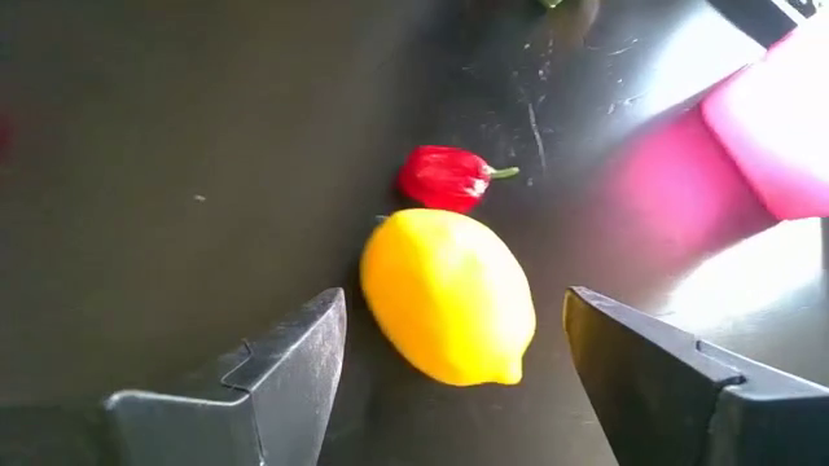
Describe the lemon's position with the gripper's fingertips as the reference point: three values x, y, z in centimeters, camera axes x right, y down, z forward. -0.2, 0.2, 2.5
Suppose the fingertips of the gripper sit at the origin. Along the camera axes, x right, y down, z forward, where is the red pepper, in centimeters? -0.1, -4.3, 6.7
